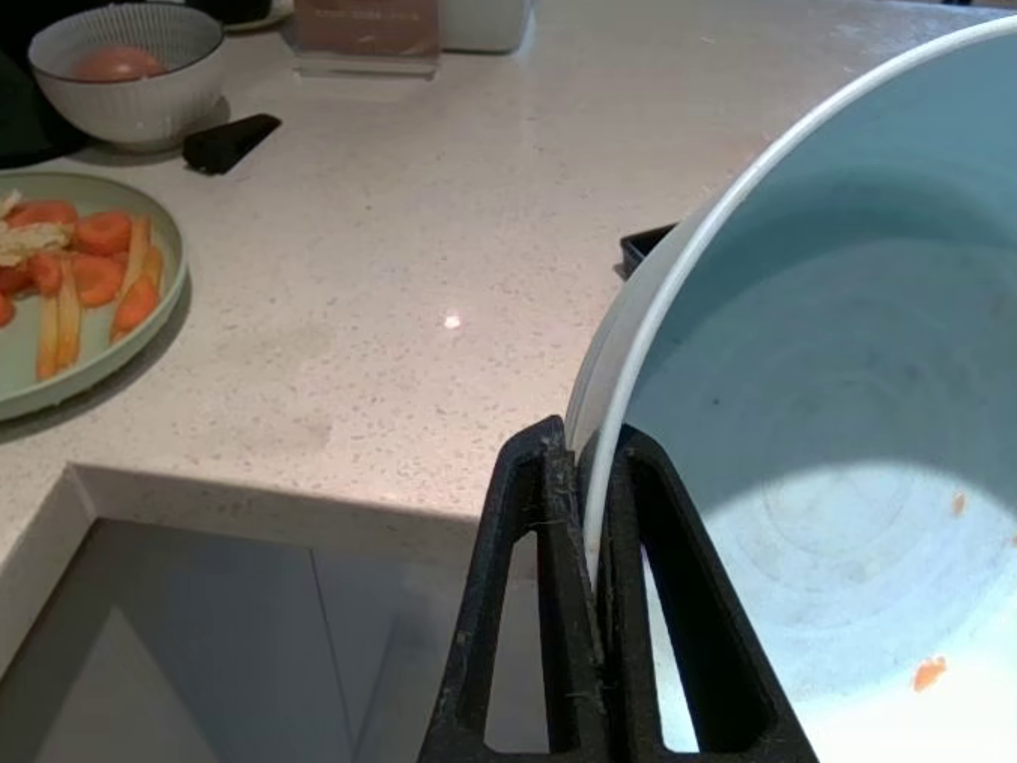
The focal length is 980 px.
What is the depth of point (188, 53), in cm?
60.0
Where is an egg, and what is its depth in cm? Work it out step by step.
Location: (116, 62)
Endpoints: (78, 62), (161, 62)
Apparent size = 161 − 78 = 83 px
Real size ≈ 4.7 cm
Distance from the camera = focal length × real size / apparent size = 980 × 4.7 / 83 = 55.5 cm
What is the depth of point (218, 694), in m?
0.674
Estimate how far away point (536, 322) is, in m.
0.487
